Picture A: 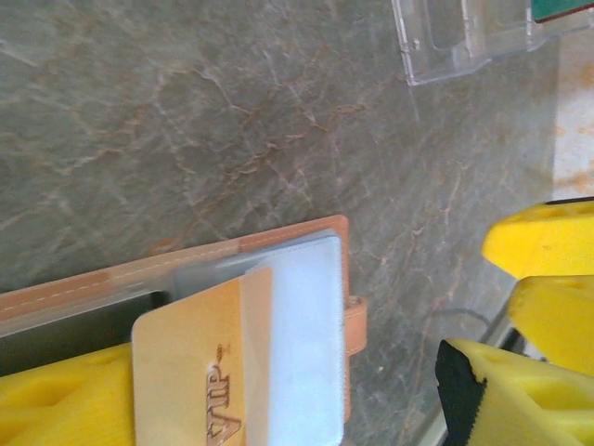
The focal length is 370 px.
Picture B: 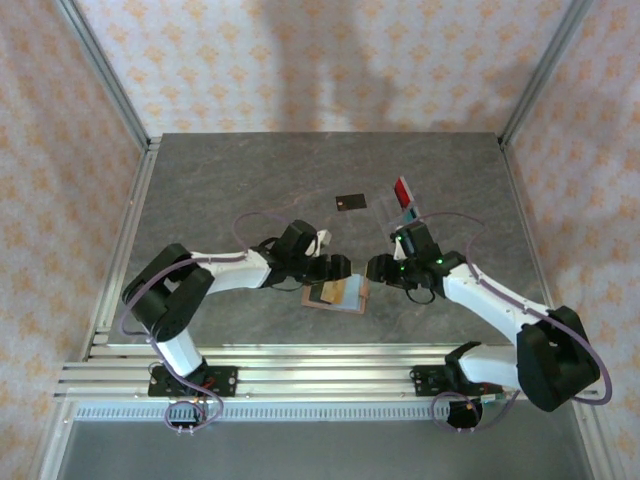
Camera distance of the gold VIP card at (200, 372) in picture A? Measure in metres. 0.097 metres
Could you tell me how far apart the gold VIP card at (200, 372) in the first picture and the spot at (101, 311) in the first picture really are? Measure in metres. 0.031 metres
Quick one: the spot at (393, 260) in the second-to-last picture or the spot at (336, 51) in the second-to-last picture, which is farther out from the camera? the spot at (393, 260) in the second-to-last picture
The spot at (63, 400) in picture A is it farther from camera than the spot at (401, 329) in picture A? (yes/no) no
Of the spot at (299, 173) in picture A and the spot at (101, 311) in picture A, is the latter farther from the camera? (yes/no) no
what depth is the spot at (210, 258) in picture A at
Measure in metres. 0.122 metres
